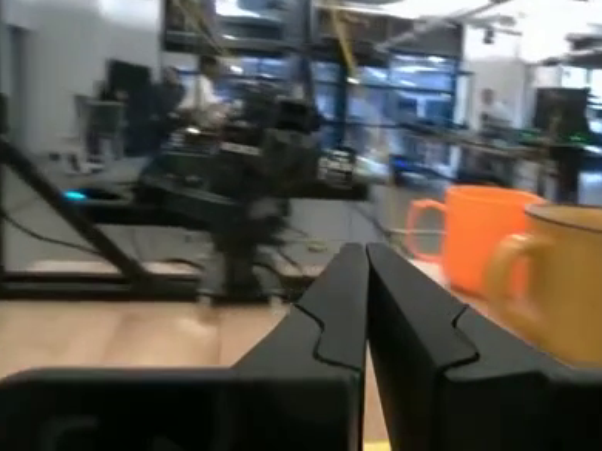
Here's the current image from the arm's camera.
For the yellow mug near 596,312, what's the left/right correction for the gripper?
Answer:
Best guess: 16.3 cm right.
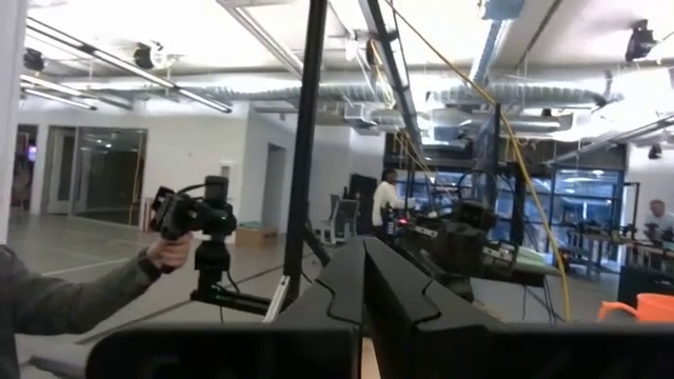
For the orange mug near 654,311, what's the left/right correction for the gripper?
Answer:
Best guess: 32.5 cm right.
